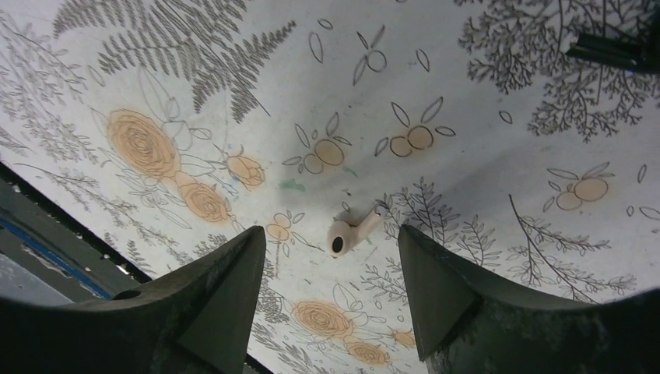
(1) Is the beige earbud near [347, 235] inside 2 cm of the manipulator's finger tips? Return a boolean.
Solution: True
